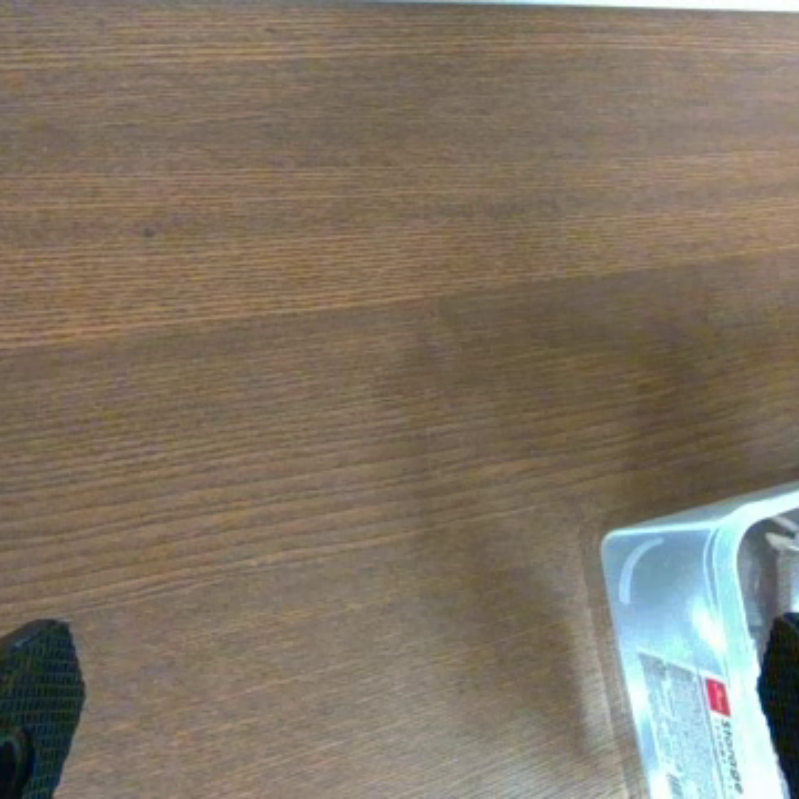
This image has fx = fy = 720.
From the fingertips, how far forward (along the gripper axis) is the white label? 0.123 m.
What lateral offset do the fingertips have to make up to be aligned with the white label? 0.103 m right.
